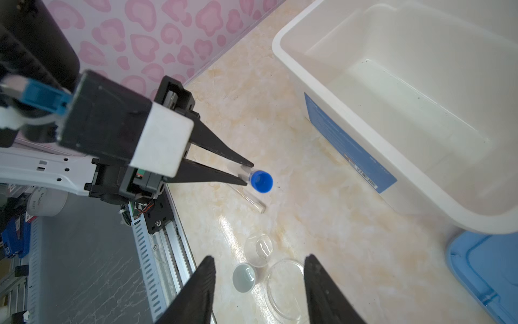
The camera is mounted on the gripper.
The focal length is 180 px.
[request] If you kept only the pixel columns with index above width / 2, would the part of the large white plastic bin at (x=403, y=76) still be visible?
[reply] Yes
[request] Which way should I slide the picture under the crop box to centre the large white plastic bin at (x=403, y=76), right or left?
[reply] Left
